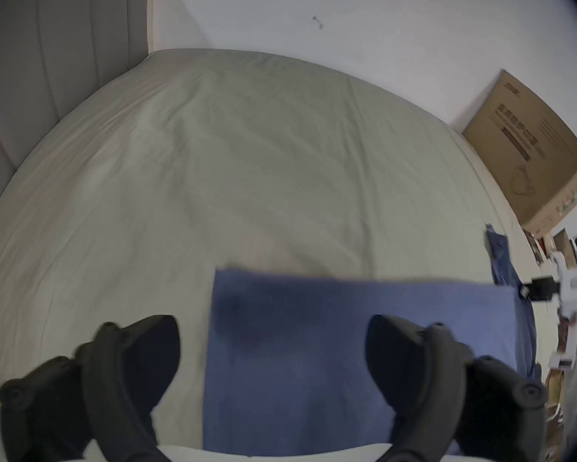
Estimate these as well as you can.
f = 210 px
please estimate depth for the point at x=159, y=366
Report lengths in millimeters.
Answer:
Close to 63 mm.
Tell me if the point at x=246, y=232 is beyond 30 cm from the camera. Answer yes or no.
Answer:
no
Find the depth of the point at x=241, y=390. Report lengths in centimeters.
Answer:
Somewhere near 11.5 cm.
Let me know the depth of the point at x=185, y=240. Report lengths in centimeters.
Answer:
The camera is 16.2 cm from the point at x=185, y=240.
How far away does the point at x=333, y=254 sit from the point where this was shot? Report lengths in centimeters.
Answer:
Maybe 19.3 cm.
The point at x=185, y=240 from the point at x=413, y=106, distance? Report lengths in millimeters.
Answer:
It comes to 958 mm.
